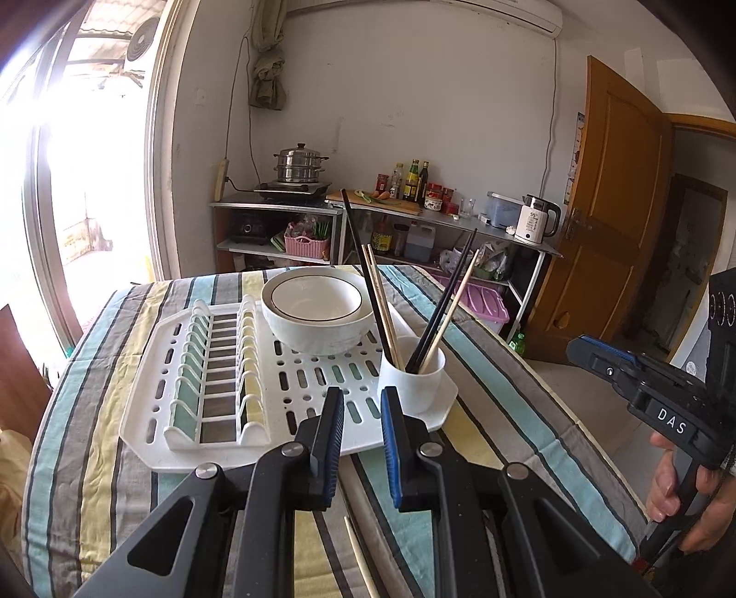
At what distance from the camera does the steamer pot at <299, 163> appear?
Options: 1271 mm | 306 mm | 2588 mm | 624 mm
1271 mm
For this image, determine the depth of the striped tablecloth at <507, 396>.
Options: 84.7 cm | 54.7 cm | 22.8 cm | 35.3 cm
35.3 cm
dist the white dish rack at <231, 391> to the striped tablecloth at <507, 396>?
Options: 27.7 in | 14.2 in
14.2 in
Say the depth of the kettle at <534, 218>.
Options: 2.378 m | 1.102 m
1.102 m
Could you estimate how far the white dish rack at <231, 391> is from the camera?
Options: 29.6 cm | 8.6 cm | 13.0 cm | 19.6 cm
29.6 cm
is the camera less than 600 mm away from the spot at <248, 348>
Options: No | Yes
Yes
